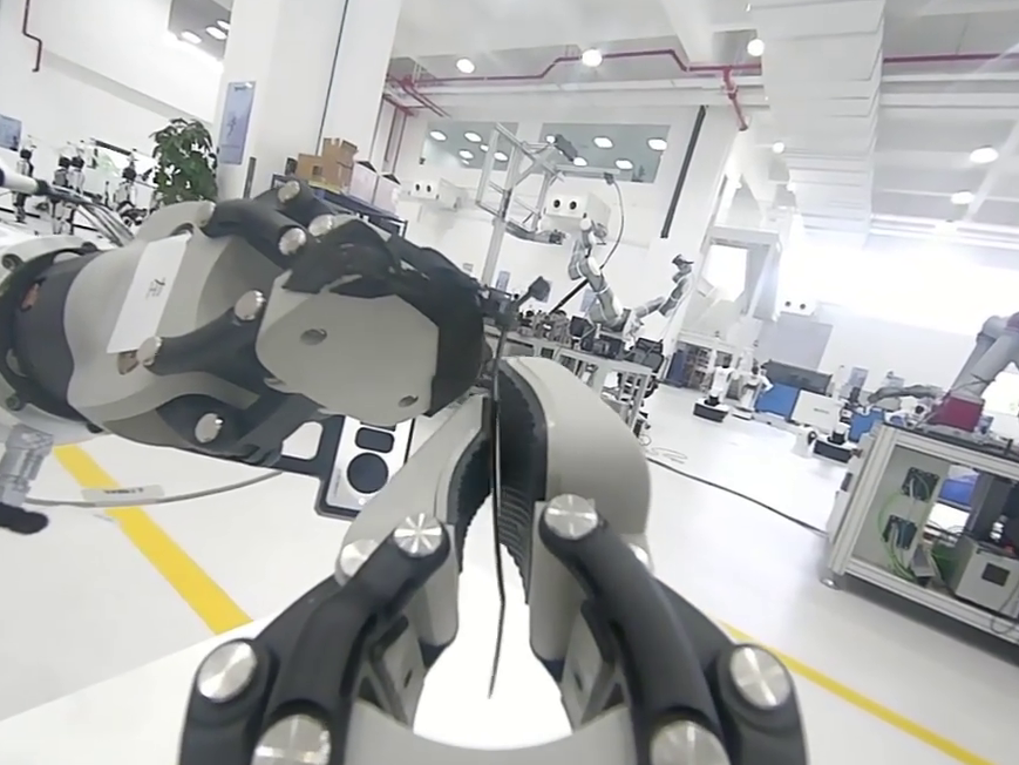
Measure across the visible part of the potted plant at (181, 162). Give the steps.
True size ≈ 52.9 cm
Endpoints: (156, 162), (216, 162)
Size in pixels = 216 − 156 = 60 px
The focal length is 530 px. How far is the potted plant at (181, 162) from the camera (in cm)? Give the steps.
Distance = focal length × true size ÷ size in pixels = 530 × 52.9 ÷ 60 = 467.3 cm
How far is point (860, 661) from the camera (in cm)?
212.6
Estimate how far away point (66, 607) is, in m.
1.343
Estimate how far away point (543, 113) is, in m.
6.949
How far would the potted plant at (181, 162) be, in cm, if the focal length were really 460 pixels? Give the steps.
Distance = focal length × true size ÷ size in pixels = 460 × 52.9 ÷ 60 = 405.6 cm
